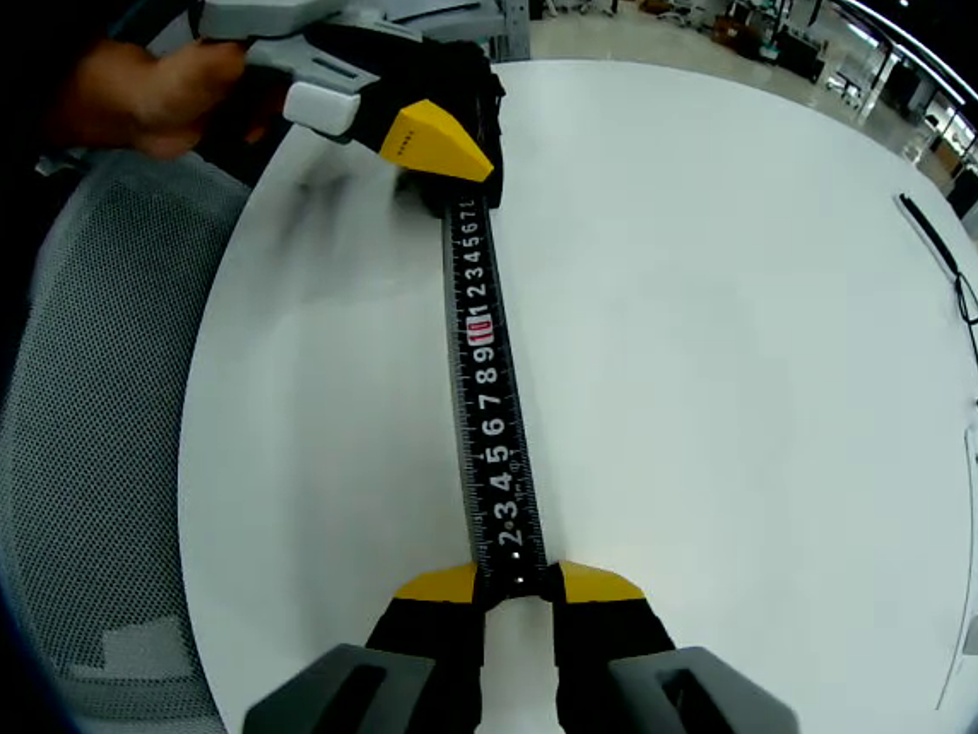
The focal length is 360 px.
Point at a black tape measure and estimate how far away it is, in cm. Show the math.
Pixel: (496, 476)
Endpoints: (454, 403), (517, 393)
Apparent size = √((517 - 454)² + (403 - 393)²) = 64 px
Real size ≈ 2.2 cm
Distance = focal length × real size / apparent size = 360 × 2.2 / 64 = 12.4 cm
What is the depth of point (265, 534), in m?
0.133
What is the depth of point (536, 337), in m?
0.157
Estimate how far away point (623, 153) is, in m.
0.198
